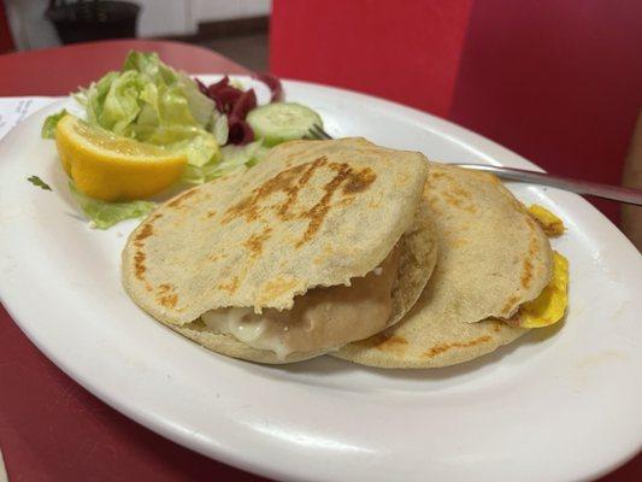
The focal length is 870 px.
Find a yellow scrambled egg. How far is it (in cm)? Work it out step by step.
Position in the image: (548, 299)
Edge pixels: (531, 327), (567, 260)
Span in pixels = √((567 − 531)² + (327 − 260)²) = 76 px
Physical span ≈ 3.1 cm
Distance from the camera = focal length × physical span ÷ span in pixels = 870 × 3.1 ÷ 76 = 35.5 cm
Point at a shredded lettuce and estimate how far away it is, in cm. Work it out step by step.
Position in the image: (155, 107)
Edge pixels: (94, 82), (225, 137)
Span in pixels = √((225 − 94)² + (137 − 82)²) = 142 px
Physical span ≈ 7.9 cm
Distance from the camera = focal length × physical span ÷ span in pixels = 870 × 7.9 ÷ 142 = 48.4 cm
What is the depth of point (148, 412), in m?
0.295
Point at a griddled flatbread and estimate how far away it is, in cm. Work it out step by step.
Position in the image: (282, 237)
Edge pixels: (125, 283), (419, 194)
Span in pixels = √((419 − 125)² + (283 − 194)²) = 307 px
Physical span ≈ 12.3 cm
Distance from the camera = focal length × physical span ÷ span in pixels = 870 × 12.3 ÷ 307 = 34.9 cm
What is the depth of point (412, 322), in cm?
34.7
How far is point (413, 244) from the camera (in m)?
0.363
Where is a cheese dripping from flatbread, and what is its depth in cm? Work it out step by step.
Position in the image: (317, 315)
Edge pixels: (211, 329), (392, 295)
Span in pixels = √((392 − 211)² + (329 − 295)²) = 184 px
Physical span ≈ 7.0 cm
Distance from the camera = focal length × physical span ÷ span in pixels = 870 × 7.0 ÷ 184 = 33.1 cm
